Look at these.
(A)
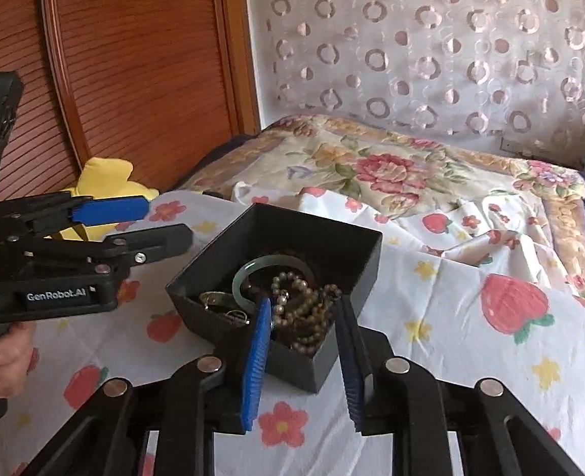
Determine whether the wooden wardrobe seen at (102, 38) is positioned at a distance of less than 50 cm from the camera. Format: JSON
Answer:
{"value": false}
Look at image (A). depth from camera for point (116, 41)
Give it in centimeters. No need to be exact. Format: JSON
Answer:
{"value_cm": 68}
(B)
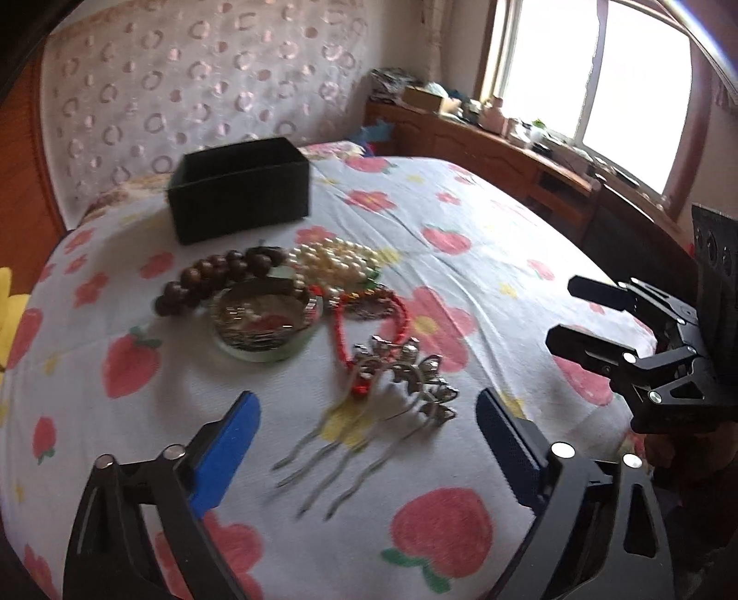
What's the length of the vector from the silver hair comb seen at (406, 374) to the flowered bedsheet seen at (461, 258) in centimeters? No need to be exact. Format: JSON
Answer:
{"value_cm": 14}
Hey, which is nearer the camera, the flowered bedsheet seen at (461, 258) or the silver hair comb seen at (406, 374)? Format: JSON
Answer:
{"value": "silver hair comb"}
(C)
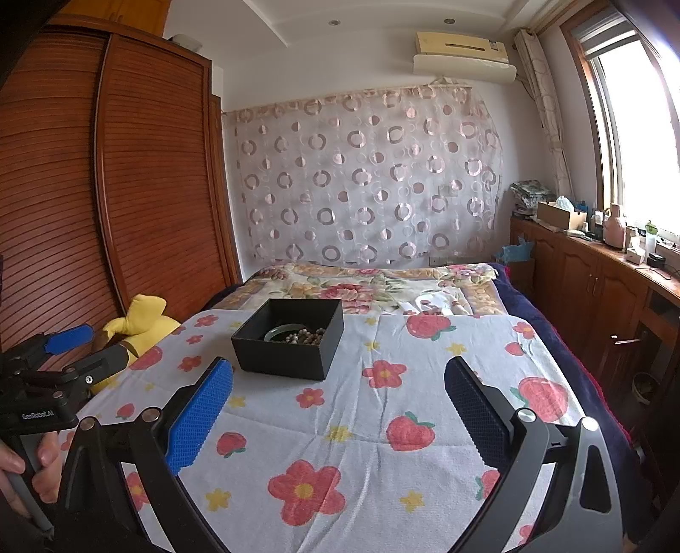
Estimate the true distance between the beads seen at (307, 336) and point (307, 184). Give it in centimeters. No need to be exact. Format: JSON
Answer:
{"value_cm": 194}
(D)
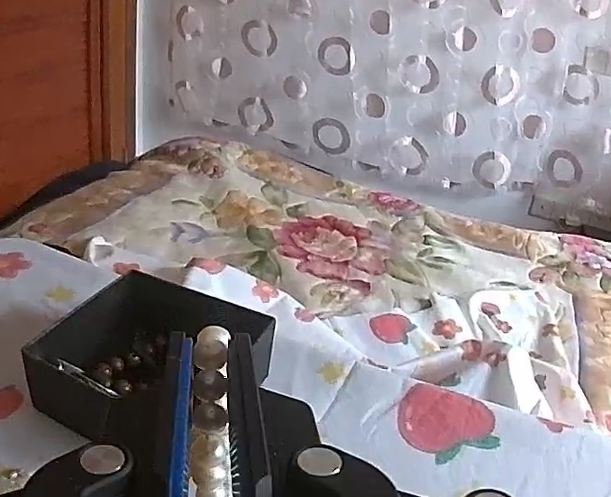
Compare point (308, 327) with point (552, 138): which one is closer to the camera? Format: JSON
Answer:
{"value": "point (308, 327)"}
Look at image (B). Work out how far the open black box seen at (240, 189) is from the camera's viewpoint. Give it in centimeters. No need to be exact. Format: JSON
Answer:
{"value_cm": 20}
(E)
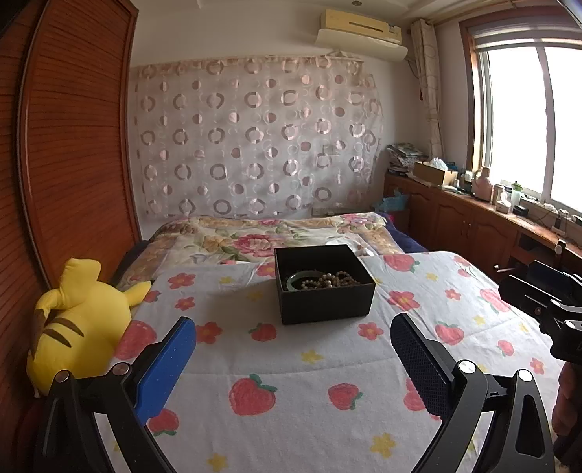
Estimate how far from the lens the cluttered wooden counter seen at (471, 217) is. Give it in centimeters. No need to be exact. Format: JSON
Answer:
{"value_cm": 125}
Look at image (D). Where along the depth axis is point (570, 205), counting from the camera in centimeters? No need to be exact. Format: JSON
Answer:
{"value_cm": 196}
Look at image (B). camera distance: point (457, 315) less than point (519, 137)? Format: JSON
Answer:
{"value": true}
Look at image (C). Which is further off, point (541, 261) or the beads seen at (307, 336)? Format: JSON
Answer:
{"value": "point (541, 261)"}
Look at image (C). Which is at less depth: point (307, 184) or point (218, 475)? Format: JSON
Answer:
{"value": "point (218, 475)"}
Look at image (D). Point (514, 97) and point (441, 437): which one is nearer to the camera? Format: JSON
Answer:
{"value": "point (441, 437)"}
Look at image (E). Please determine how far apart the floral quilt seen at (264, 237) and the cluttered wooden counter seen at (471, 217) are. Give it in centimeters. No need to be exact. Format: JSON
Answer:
{"value_cm": 132}
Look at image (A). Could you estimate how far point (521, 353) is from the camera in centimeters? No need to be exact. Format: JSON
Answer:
{"value_cm": 19}
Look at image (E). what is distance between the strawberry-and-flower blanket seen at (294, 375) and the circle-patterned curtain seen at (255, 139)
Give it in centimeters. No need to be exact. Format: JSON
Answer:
{"value_cm": 201}
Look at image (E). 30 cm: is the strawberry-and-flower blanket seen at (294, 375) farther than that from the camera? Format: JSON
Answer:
{"value": false}
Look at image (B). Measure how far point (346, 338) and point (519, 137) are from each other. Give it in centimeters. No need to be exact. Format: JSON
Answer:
{"value_cm": 156}
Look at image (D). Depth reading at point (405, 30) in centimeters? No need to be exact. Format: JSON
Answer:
{"value_cm": 193}
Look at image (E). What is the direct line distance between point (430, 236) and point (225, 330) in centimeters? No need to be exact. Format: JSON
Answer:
{"value_cm": 181}
